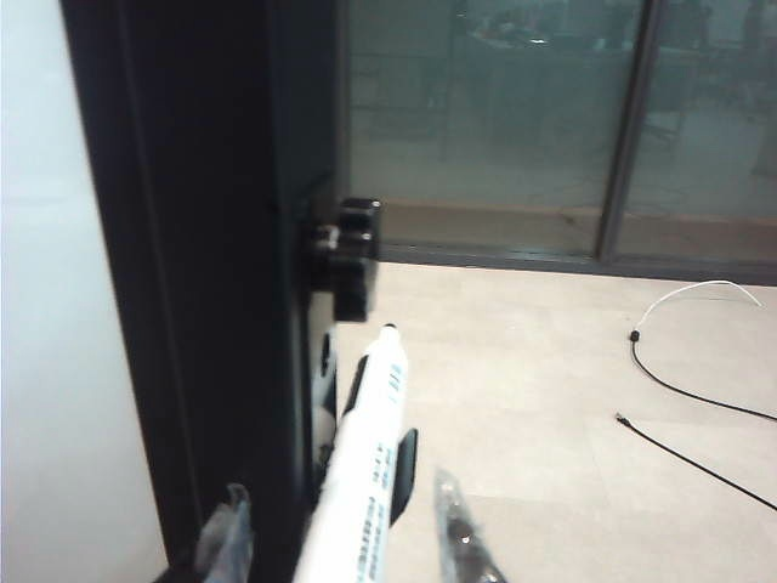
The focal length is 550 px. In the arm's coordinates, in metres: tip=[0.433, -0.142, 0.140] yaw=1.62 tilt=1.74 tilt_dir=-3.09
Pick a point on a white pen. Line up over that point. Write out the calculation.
White pen: pixel (344, 547)
Spot straight below the gripper: (343, 524)
Offset right in the image ≈ 0.001 m
Offset up in the image ≈ -0.005 m
Image right, in the arm's axes = (cos(yaw), sin(yaw)) = (cos(1.62), sin(1.62)) = (-0.049, 0.999)
Image up, in the arm's axes = (-sin(yaw), cos(yaw)) = (-0.999, -0.049)
Move = offset right · image right + offset up · image up = 0.001 · (-0.049, 0.999) + (-0.005) · (-0.999, -0.049) = (0.005, 0.001) m
Goal = tip + move = (0.433, -0.142) + (0.005, 0.001) = (0.438, -0.141) m
Distance to move = √(0.005² + 0.001²) = 0.005 m
Lined up to begin with (within 0.02 m)? 0.005 < 0.02, so yes
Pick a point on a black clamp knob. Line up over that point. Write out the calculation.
Black clamp knob: pixel (346, 245)
Spot straight below the gripper: (343, 524)
Offset right in the image ≈ -0.001 m
Offset up in the image ≈ 0.009 m
Image right, in the arm's axes = (cos(yaw), sin(yaw)) = (cos(1.62), sin(1.62)) = (-0.049, 0.999)
Image up, in the arm's axes = (-sin(yaw), cos(yaw)) = (-0.999, -0.049)
Move = offset right · image right + offset up · image up = -0.001 · (-0.049, 0.999) + 0.009 · (-0.999, -0.049) = (-0.009, -0.001) m
Goal = tip + move = (0.433, -0.142) + (-0.009, -0.001) = (0.424, -0.143) m
Distance to move = √((-0.009)² + (-0.001)²) = 0.009 m
Lined up to begin with (within 0.02 m)? 0.009 < 0.02, so yes
